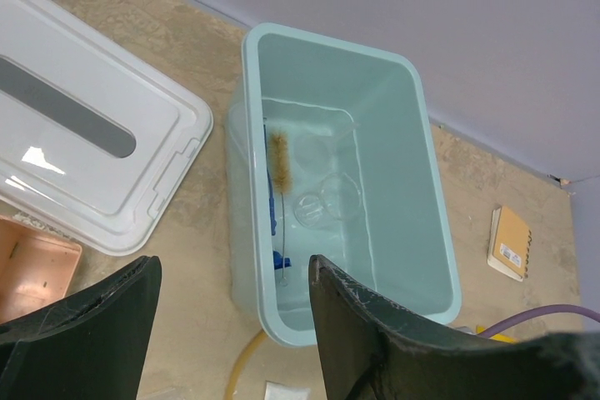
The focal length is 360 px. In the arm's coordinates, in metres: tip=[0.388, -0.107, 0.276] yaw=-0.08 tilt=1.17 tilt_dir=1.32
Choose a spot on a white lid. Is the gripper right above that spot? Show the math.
White lid: at (29, 103)
Where the gripper would land: (150, 295)
Offset right in the image ≈ -0.140 m
Offset up in the image ≈ 0.183 m
Image right, in the arm's axes = (cos(yaw), sin(yaw)) = (cos(-0.08), sin(-0.08)) = (0.997, -0.080)
Image up, in the arm's axes = (-sin(yaw), cos(yaw)) = (0.080, 0.997)
Move = offset right × image right + offset up × image up = -0.140 × (0.997, -0.080) + 0.183 × (0.080, 0.997) = (-0.125, 0.194) m
Target = tip + move = (0.388, -0.107) + (-0.125, 0.194) = (0.263, 0.087) m
Length of the move = √((-0.125)² + 0.194²) = 0.231 m
Lined up (within 0.02 m)? 0.231 ≥ 0.02, so no
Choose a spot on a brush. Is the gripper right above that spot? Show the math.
Brush: at (282, 179)
Where the gripper would land: (150, 295)
Offset right in the image ≈ 0.143 m
Offset up in the image ≈ 0.143 m
Image right, in the arm's axes = (cos(yaw), sin(yaw)) = (cos(-0.08), sin(-0.08)) = (0.997, -0.080)
Image up, in the arm's axes = (-sin(yaw), cos(yaw)) = (0.080, 0.997)
Move = offset right × image right + offset up × image up = 0.143 × (0.997, -0.080) + 0.143 × (0.080, 0.997) = (0.154, 0.131) m
Target = tip + move = (0.388, -0.107) + (0.154, 0.131) = (0.542, 0.024) m
Length of the move = √(0.154² + 0.131²) = 0.202 m
Lined up (within 0.02 m)? 0.202 ≥ 0.02, so no
